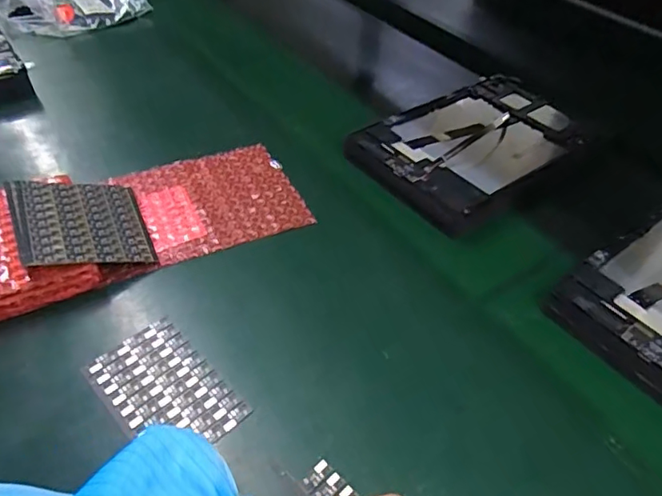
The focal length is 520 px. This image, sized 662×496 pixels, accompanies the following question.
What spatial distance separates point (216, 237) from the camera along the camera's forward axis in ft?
1.402

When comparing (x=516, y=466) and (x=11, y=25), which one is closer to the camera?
(x=516, y=466)

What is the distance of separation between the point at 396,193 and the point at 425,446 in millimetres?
227

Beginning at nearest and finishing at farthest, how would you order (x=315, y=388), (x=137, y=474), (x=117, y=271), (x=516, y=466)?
(x=137, y=474) → (x=516, y=466) → (x=315, y=388) → (x=117, y=271)

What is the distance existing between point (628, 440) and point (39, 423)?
36.1 cm

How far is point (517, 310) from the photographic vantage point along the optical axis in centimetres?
40.1

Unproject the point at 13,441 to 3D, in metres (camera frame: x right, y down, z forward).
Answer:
(-0.189, 0.115, 0.312)

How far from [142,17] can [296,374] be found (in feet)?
2.036

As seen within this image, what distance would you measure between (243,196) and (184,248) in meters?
0.076

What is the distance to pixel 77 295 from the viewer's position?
378 millimetres

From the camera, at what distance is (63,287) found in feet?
1.211

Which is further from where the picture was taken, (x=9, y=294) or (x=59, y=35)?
(x=59, y=35)

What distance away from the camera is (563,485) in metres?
0.301

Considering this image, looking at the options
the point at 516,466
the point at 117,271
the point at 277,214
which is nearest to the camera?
the point at 516,466

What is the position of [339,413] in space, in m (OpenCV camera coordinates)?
(0.005, 0.104, 0.331)

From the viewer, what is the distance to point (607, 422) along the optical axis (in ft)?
1.086

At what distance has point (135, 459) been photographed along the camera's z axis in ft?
0.686

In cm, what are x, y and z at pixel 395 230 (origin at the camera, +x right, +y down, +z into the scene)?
(5.4, -1.5, 44.2)

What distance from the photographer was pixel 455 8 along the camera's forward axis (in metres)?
1.188

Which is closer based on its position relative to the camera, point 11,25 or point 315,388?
point 315,388

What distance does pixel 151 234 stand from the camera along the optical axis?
16.77 inches

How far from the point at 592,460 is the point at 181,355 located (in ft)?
0.865

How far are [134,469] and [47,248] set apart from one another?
29.8cm
